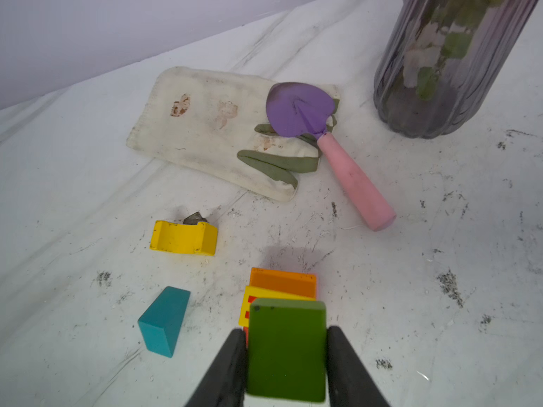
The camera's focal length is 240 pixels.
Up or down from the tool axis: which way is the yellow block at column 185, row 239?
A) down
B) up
A) down
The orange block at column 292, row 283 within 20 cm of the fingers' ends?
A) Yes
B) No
A) Yes
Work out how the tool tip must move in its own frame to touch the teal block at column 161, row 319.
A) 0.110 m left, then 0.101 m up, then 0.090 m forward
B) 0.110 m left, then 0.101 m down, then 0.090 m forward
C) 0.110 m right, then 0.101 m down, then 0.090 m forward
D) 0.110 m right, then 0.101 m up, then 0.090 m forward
B) 0.110 m left, then 0.101 m down, then 0.090 m forward
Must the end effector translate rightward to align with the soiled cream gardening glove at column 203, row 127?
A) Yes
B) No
B) No
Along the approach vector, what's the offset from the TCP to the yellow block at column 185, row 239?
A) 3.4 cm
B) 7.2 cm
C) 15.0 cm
C) 15.0 cm
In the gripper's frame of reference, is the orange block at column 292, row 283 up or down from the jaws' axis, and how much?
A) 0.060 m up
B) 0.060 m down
B) 0.060 m down
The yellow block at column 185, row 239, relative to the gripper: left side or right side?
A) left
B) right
A) left
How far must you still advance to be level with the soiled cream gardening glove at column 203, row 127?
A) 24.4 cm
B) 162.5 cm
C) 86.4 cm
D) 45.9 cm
A) 24.4 cm
